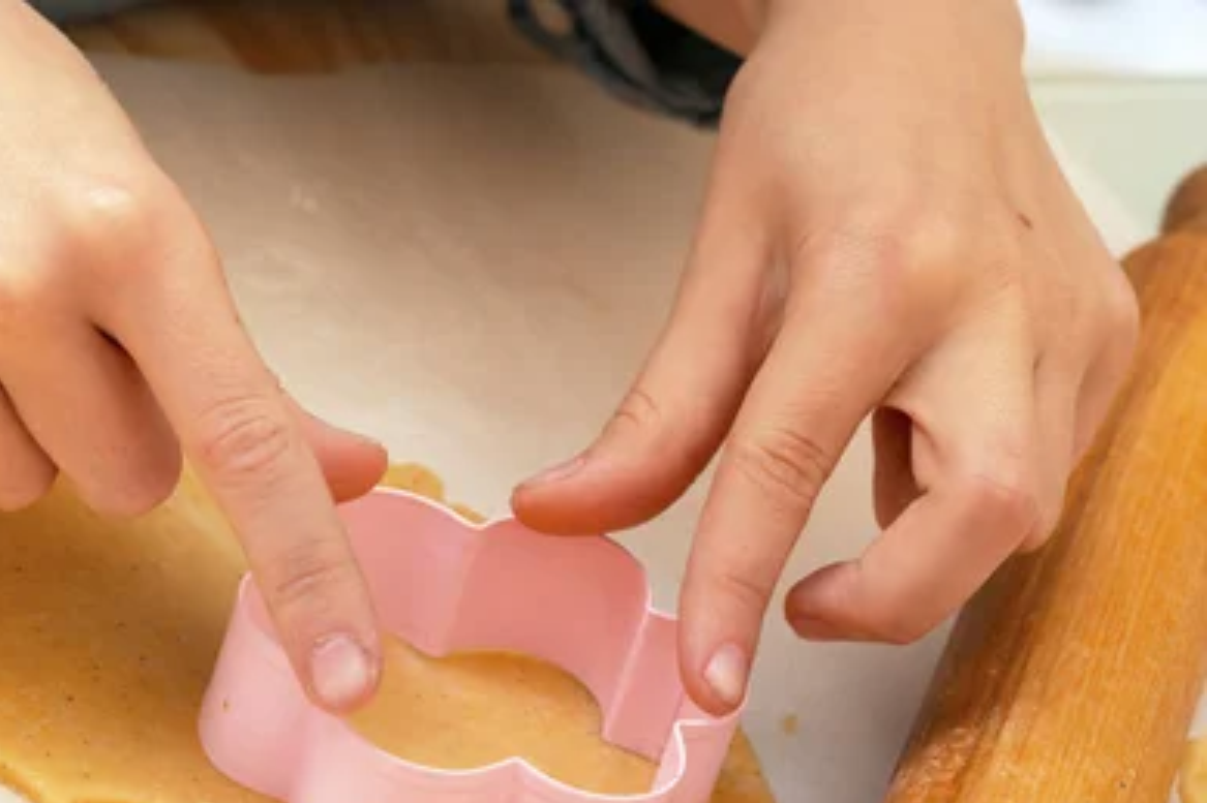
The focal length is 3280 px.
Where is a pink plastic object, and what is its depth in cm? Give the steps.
Pixel: (498, 801)
Opposite edges: (206, 696), (721, 758)
Size in pixels = √((721 - 206)² + (758 - 696)²) = 519 px
True size ≈ 7.3 cm
Distance = focal length × true size / size in pixels = 3280 × 7.3 / 519 = 46.1 cm
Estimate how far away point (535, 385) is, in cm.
56.8
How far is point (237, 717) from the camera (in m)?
0.464
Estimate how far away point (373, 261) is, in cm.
58.9
